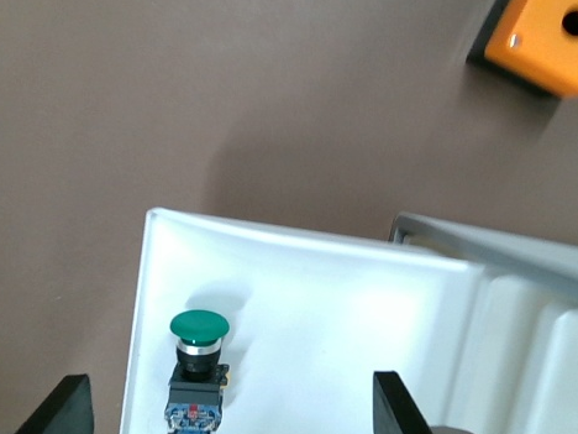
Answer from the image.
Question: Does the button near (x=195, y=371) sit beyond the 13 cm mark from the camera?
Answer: Yes.

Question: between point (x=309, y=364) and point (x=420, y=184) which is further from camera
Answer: Point (x=420, y=184).

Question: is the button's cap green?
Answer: Yes, the button has a green cap.

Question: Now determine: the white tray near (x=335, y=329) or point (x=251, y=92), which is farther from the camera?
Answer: Point (x=251, y=92).

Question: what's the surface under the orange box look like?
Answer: Plain brownish-grey surface

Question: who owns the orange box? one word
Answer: Unknown

